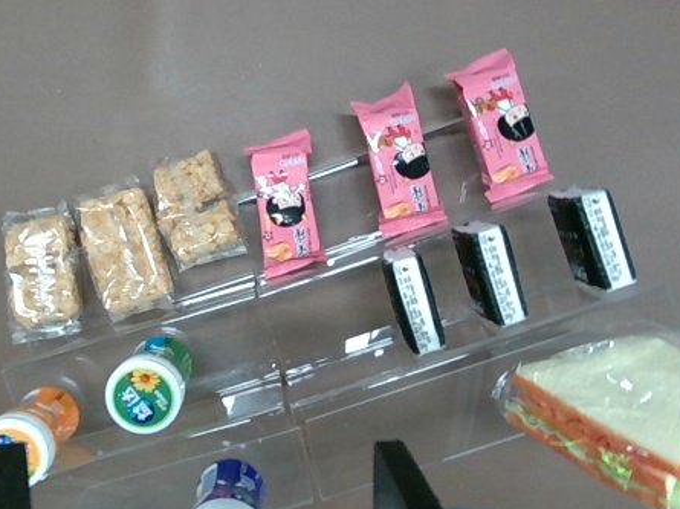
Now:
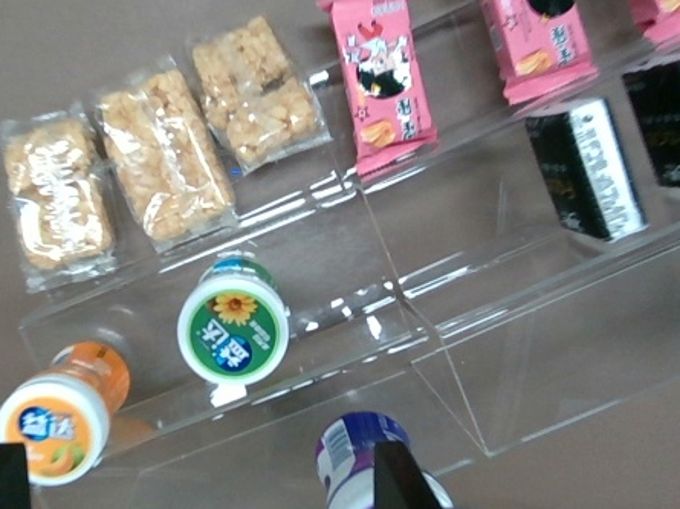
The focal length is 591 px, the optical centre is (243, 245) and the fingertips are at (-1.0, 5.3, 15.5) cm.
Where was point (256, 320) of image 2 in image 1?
[159, 390]
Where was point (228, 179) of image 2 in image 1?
[168, 272]
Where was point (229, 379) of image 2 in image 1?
[138, 429]
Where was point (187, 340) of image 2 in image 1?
[111, 399]
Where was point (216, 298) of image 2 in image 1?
[132, 373]
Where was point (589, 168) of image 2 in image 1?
[405, 303]
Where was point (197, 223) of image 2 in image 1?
[143, 303]
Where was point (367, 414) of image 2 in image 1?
[234, 462]
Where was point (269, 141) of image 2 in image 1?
[200, 248]
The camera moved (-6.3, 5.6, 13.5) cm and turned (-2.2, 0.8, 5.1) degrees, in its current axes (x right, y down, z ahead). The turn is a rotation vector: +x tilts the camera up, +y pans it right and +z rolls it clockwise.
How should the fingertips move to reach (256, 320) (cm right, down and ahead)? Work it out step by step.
Same point in image 1: (159, 390)
Lens distortion: small
Without the rotation = (159, 390) rotated by (2.2, -0.8, -5.1) degrees = (163, 374)
Parallax in x = 163 - 256 = -93 px
Pixels from centre = 163 - 243 = -80 px
Depth = (focal length * move right - pixels from centre * move ahead) / parallax = (591 * (-6.3) - (-80) * 13.5) / (-93) = (-3723.3 - (-1080)) / (-93) = -2643.3 / (-93) = 28.4 cm
Right of the camera = (x - centre x) * depth / focal length = (256 - 243) * 28.4 / 591 = 0.6 cm
Down from the camera = (y - centre y) * depth / focal length = (320 - 245) * 28.4 / 591 = 3.6 cm
Offset = (right, down, depth) - fingertips = (0.6, 3.6, 28.4) - (-1.0, 5.3, 15.5) = (1.6, -1.7, 12.9) cm
Between the fingers? no
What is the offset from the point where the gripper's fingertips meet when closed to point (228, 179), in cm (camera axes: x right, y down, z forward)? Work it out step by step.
Same point in image 1: (168, 272)
Lens distortion: small
Without the rotation = (168, 272) rotated by (2.2, -0.8, -5.1) degrees = (161, 256)
Parallax in y = 256 - 179 = 77 px
Pixels from centre = 256 - 245 = 11 px
Depth = (focal length * move down - pixels from centre * move ahead) / parallax = (591 * 5.6 - 11 * 13.5) / 77 = (3309.6 - 148.5) / 77 = 3161.1 / 77 = 41.1 cm
Right of the camera = (x - centre x) * depth / focal length = (228 - 243) * 41.1 / 591 = -1.0 cm
Down from the camera = (y - centre y) * depth / focal length = (179 - 245) * 41.1 / 591 = -4.6 cm
Offset = (right, down, depth) - fingertips = (-1.0, -4.6, 41.1) - (-1.0, 5.3, 15.5) = (0.0, -9.9, 25.6) cm
Between the fingers? no
